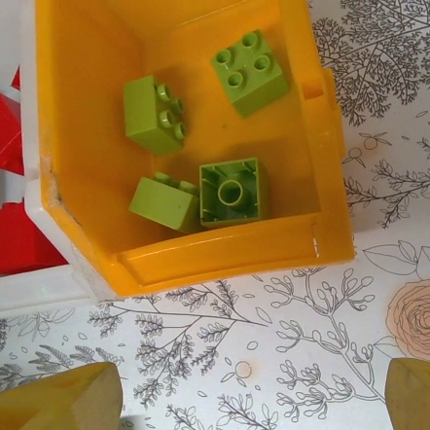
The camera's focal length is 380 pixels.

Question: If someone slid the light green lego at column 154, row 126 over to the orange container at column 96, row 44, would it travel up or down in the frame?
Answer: Up

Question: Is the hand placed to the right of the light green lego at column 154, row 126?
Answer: Yes

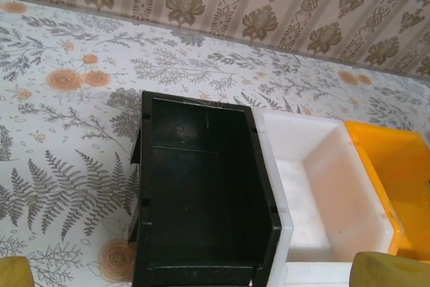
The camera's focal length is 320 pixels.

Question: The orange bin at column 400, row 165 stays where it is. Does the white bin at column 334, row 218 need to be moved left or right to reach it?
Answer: Right

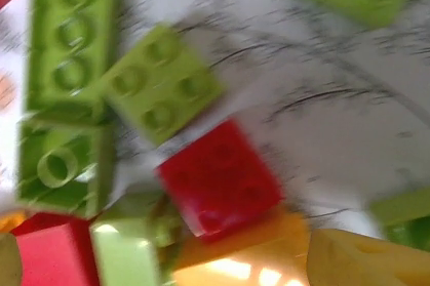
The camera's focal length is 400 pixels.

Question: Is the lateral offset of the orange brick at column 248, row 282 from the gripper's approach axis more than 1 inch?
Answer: Yes

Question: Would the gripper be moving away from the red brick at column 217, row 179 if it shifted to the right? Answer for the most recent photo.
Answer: No

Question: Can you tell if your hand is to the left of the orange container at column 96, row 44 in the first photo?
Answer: No

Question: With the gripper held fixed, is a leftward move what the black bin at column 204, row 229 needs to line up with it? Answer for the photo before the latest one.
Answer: Yes

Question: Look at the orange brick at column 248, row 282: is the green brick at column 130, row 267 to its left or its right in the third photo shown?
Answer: Left

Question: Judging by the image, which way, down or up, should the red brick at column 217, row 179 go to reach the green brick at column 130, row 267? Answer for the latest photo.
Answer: Down

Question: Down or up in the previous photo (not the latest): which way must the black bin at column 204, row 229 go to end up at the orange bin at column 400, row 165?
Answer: Up

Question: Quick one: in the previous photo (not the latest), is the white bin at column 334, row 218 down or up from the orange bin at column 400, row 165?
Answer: Down

